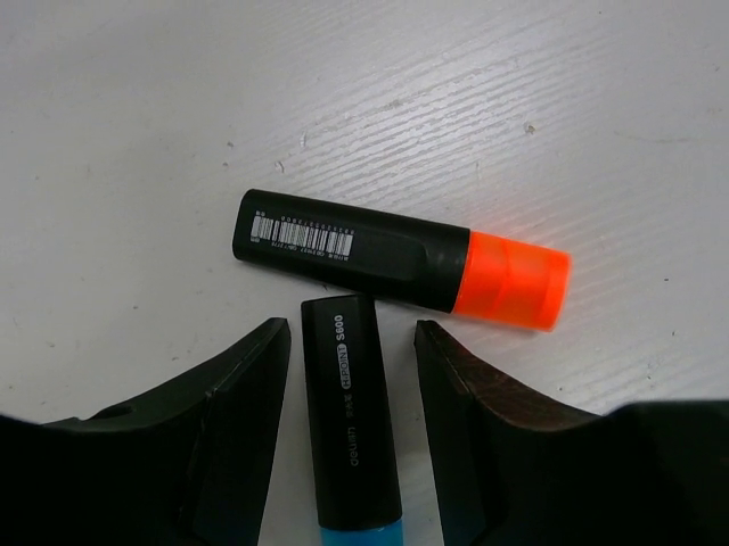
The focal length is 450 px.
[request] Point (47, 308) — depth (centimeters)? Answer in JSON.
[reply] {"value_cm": 15.7}
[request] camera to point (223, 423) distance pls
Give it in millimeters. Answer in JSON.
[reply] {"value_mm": 85}
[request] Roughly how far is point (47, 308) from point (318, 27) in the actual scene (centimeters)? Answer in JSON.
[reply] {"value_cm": 13.7}
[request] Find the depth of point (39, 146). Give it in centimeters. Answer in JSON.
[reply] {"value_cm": 15.5}
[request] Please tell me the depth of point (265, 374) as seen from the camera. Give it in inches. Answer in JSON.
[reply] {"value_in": 4.7}
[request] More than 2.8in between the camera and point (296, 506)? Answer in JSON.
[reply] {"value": true}
